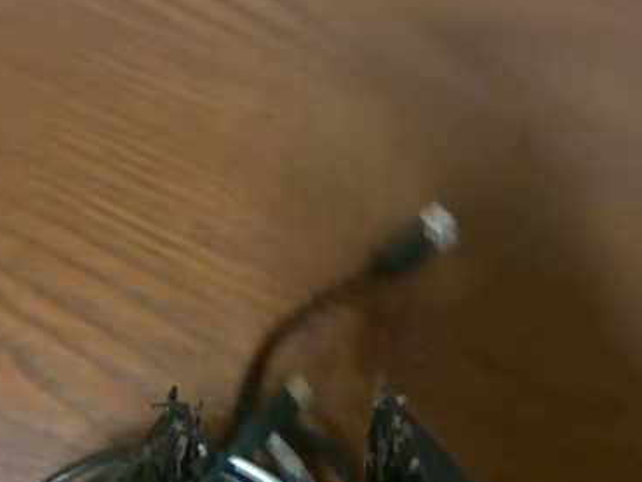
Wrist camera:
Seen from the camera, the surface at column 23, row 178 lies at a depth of 9.4 inches.
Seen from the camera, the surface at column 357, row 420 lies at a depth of 8.8 inches.
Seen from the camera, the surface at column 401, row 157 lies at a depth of 10.7 inches.
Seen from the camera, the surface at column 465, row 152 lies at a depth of 10.9 inches.
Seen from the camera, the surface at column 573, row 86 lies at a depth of 11.9 inches.
